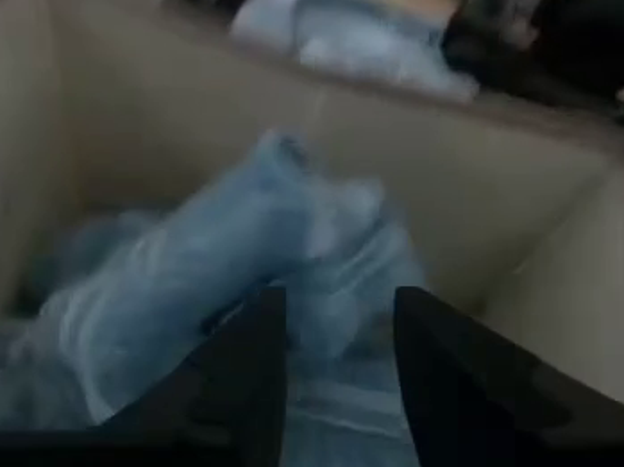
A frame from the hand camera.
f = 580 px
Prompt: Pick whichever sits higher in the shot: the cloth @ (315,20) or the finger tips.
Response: the cloth @ (315,20)

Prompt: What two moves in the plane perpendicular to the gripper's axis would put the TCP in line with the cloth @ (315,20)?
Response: 0.6 centimetres to the right, 4.5 centimetres up

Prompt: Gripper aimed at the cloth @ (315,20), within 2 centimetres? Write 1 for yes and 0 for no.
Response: 0

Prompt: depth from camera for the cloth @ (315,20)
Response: 39.3 centimetres

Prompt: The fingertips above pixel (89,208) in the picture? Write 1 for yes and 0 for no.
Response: 0

